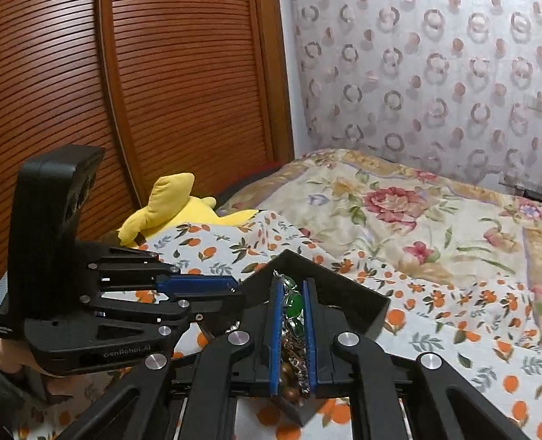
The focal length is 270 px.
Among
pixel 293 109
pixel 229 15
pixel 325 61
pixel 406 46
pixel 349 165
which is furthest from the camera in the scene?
pixel 293 109

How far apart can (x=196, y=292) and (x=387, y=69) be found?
77.23 inches

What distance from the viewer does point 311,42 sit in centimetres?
177.2

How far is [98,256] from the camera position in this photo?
0.167 m

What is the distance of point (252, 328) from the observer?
0.088 meters

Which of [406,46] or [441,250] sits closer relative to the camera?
[441,250]

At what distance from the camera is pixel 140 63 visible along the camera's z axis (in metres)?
0.697

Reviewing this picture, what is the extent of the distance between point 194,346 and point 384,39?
2.023 meters

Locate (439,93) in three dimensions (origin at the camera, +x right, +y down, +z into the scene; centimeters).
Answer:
(111.8, -86.9, 139.5)

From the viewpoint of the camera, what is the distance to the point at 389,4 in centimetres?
125.8

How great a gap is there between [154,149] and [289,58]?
1628 mm

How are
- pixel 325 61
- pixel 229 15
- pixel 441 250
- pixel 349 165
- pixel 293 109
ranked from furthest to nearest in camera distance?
pixel 293 109, pixel 325 61, pixel 349 165, pixel 229 15, pixel 441 250

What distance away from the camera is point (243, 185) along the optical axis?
1.170 metres

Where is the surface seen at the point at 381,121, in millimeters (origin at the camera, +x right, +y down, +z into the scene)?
(813, -745, 1775)

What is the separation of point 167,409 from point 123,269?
0.134m

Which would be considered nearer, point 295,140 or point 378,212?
point 378,212

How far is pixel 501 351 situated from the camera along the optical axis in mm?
175

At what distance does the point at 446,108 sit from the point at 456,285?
1.441 m

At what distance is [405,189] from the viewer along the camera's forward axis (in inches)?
41.29

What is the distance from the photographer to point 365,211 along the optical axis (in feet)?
3.084

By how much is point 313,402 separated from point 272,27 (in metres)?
2.230

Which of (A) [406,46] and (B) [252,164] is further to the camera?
(A) [406,46]

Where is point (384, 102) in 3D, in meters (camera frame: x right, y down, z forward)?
(0.811, -0.862, 1.691)
